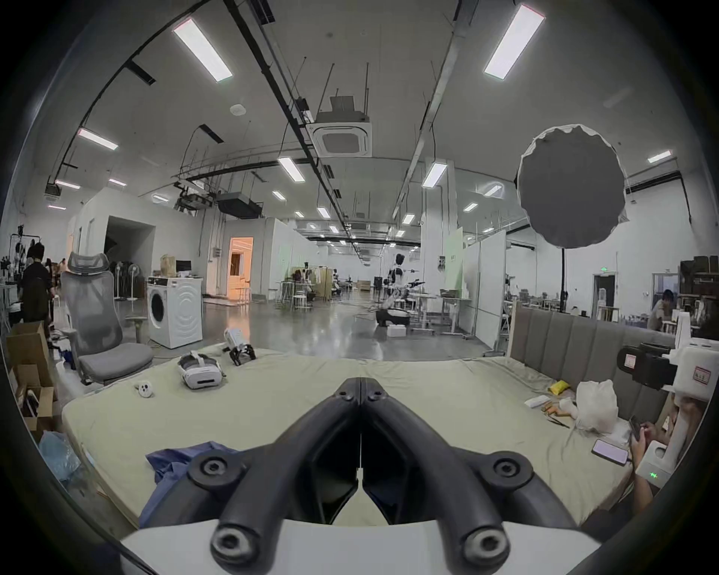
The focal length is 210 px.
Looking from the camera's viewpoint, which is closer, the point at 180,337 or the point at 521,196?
the point at 521,196

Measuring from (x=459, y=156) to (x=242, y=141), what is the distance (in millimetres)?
6855

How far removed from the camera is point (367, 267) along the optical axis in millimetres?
7614

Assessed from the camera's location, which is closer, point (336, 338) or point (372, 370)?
point (372, 370)

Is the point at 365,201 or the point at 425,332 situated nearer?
the point at 425,332

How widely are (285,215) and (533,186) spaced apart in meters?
7.991

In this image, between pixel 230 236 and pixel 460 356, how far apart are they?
8022mm

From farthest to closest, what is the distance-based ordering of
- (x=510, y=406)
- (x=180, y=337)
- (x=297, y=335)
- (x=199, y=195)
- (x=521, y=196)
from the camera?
(x=199, y=195) > (x=297, y=335) > (x=180, y=337) > (x=521, y=196) > (x=510, y=406)

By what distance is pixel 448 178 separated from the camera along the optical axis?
6001 mm

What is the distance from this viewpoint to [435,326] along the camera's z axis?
182.14 inches

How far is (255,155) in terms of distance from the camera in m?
5.489

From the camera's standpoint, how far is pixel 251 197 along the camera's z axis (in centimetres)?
662.8

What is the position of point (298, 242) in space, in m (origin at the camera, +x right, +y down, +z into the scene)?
(-2.279, -1.680, 7.564)

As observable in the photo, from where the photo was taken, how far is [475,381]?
88.9 cm

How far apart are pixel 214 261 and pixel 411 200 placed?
24.317 feet

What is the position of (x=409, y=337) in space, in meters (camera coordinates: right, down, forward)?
(0.884, 0.887, 3.698)

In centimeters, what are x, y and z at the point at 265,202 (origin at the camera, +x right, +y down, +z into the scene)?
(-355.5, -320.4, 706.2)

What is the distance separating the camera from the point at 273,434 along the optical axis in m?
0.491

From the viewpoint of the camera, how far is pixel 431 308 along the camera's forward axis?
17.499ft

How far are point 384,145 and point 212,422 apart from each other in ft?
22.973

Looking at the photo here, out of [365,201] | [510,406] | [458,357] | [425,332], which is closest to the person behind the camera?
[510,406]

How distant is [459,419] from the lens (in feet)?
1.974

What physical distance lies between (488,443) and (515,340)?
3.059ft
